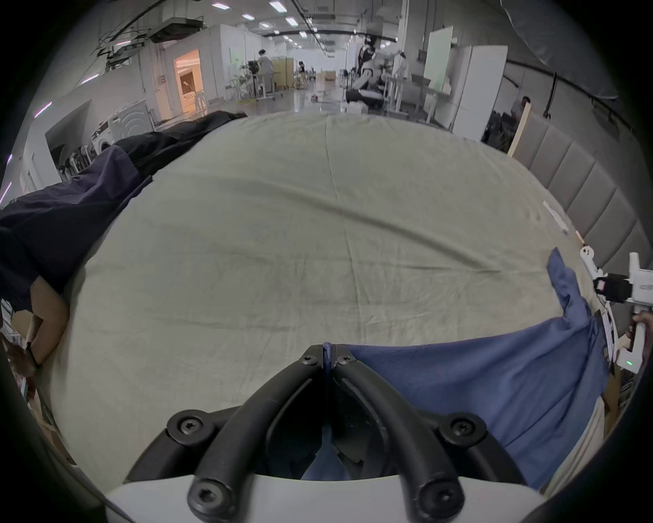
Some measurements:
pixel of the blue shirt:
column 476, row 381
